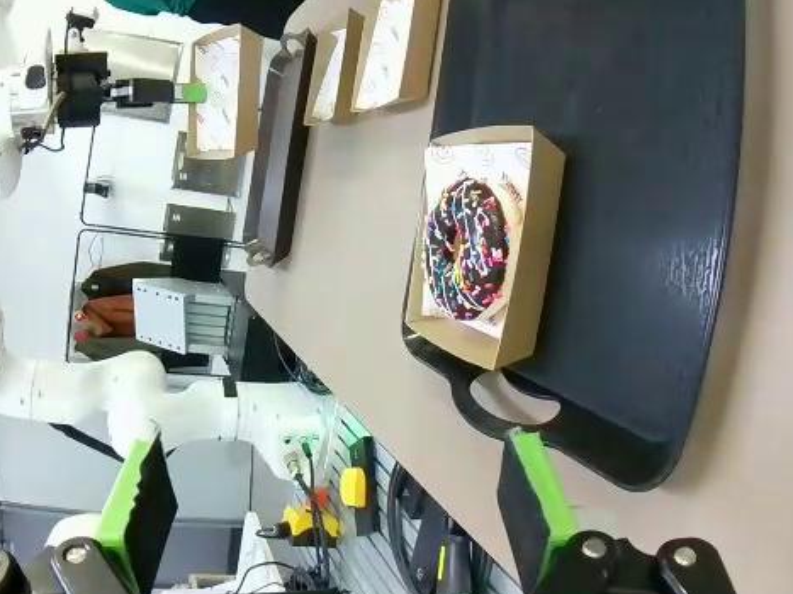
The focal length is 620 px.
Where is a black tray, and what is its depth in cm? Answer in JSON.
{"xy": [596, 11], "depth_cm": 32.7}
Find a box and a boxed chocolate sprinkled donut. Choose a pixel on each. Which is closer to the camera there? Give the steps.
Box: pixel (226, 56), depth ≈ 65.8 cm
Boxed chocolate sprinkled donut: pixel (491, 192), depth ≈ 37.5 cm
Compare the depths: 37.5 < 65.8
Closer: boxed chocolate sprinkled donut
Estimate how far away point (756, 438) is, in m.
0.211
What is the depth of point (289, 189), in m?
0.937
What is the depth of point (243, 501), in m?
4.625
